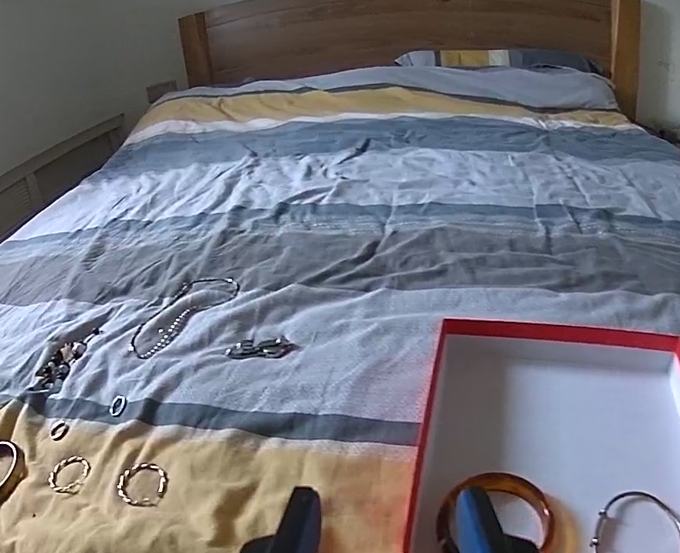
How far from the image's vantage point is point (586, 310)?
1.356 ft

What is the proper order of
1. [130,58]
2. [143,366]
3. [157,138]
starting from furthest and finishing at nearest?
[130,58]
[157,138]
[143,366]

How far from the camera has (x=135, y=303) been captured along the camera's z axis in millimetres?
554

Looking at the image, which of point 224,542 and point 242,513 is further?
point 242,513

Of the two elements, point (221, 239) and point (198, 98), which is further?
point (198, 98)

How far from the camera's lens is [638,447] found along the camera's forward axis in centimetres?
27.7

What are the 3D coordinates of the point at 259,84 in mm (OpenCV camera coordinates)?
(-299, -709, 1622)

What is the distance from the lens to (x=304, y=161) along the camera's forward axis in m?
1.01

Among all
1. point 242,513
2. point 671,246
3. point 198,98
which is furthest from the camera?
point 198,98

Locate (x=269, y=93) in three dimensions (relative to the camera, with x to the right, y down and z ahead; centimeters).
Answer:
(-25.0, -64.4, 155.7)

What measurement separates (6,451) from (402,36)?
1.81 metres

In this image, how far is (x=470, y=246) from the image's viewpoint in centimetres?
56.6

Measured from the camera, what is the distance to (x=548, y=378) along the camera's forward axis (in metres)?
0.35

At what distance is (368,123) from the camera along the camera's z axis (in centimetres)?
125.2

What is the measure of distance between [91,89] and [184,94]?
675mm

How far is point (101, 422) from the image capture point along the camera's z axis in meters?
0.38

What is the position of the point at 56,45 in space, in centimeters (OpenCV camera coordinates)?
(-124.5, -108.3, 163.9)

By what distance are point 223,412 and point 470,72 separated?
1.48 metres

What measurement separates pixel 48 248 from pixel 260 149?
0.56m

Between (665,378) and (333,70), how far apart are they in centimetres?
177.2

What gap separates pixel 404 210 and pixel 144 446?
489 millimetres

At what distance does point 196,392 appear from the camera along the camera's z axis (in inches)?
15.40

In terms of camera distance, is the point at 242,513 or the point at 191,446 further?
the point at 191,446
